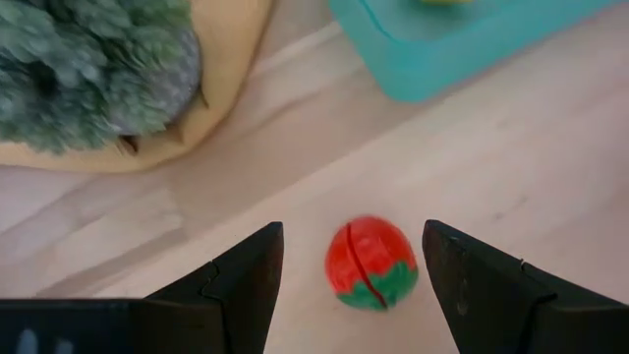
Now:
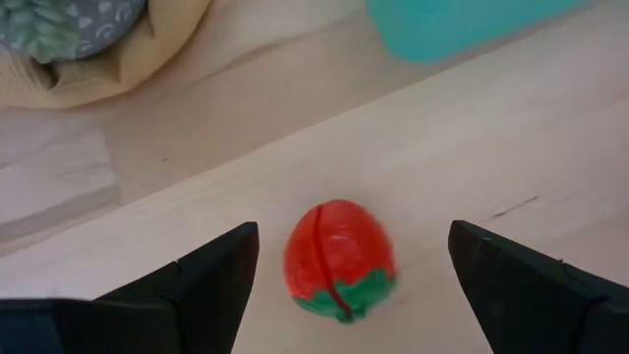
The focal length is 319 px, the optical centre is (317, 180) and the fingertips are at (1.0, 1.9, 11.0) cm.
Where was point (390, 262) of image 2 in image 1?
[410, 256]
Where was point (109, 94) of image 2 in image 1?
[176, 153]
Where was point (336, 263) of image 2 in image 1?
[367, 261]
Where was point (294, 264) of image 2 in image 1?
[334, 267]
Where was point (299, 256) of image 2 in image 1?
[337, 260]
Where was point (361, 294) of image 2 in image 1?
[390, 284]
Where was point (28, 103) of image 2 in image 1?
[115, 168]
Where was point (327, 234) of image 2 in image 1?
[358, 240]
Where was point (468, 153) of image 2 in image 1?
[464, 168]
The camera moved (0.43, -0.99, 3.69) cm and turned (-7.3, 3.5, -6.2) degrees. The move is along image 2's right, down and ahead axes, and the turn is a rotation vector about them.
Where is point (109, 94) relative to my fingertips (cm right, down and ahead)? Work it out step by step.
Match in image 1: (176, 153)
Lens distortion: small
Corrected for the turn = (176, 153) rotated by (7.3, -3.5, 6.2) degrees = (155, 93)
Parallax in x = 155 - 109 = 46 px
Pixels from centre = 155 - 317 = -162 px
Depth = (focal length * move right - pixels from centre * move ahead) / parallax = (319 * 0.43 - (-162) * 3.69) / 46 = (137.17 - (-597.78)) / 46 = 734.95 / 46 = 16.0 cm
Right of the camera ~ -10.6 cm
Down from the camera ~ -4.3 cm
From the fingertips = (right, down, depth) - fingertips = (-10.6, -4.3, 16.0) - (1.0, 1.9, 11.0) = (-11.6, -6.2, 5.0) cm
Between the fingers? no
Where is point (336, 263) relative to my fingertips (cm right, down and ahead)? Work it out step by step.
Match in image 1: (367, 261)
Lens distortion: small
Corrected for the turn = (367, 261) rotated by (7.3, -3.5, 6.2) degrees = (340, 222)
Parallax in y = 222 - 263 = -41 px
Pixels from centre = 222 - 180 = 42 px
Depth = (focal length * move down - pixels from centre * move ahead) / parallax = (319 * (-0.99) - 42 * 3.69) / (-41) = (-315.81 - 154.98) / (-41) = -470.79 / (-41) = 11.5 cm
Right of the camera = (x - centre x) * depth / focal length = (336 - 317) * 11.5 / 319 = 0.7 cm
Down from the camera = (y - centre y) * depth / focal length = (263 - 180) * 11.5 / 319 = 3.0 cm
From the fingertips = (right, down, depth) - fingertips = (0.7, 3.0, 11.5) - (1.0, 1.9, 11.0) = (-0.3, 1.1, 0.5) cm
Between the fingers? maybe
